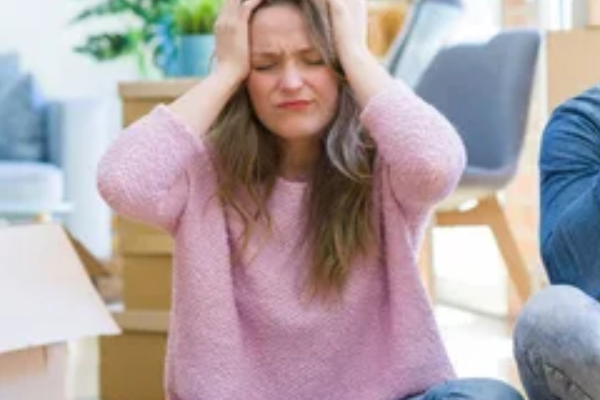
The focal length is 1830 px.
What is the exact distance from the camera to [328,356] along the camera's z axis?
2.11 m

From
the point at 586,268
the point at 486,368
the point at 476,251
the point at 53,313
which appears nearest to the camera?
the point at 586,268

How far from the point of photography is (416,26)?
3.83 meters

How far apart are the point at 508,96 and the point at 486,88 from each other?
2.5 inches

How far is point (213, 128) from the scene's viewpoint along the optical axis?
2.16m

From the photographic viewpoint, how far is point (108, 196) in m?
2.09

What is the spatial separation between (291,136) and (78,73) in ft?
13.9

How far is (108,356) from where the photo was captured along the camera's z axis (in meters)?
3.45

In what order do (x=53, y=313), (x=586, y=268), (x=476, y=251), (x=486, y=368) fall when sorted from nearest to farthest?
(x=586, y=268), (x=53, y=313), (x=486, y=368), (x=476, y=251)

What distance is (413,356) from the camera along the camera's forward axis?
2.10 metres

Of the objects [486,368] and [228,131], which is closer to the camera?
[228,131]

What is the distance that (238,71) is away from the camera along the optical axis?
2.12 metres

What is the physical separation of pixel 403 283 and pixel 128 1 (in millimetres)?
3884

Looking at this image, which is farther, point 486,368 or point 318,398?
point 486,368

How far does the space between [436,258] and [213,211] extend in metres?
3.66

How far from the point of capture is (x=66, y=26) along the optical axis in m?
6.05

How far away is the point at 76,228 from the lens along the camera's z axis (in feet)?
18.7

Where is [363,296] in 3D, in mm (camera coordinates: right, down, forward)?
(74, 111, 2110)

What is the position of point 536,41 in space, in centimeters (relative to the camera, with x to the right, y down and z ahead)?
(54, -36, 414)

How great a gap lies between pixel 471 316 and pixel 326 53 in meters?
2.99

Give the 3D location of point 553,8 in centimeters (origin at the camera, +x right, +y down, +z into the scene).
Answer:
(65, -49, 463)

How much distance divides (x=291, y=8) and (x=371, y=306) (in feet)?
1.17
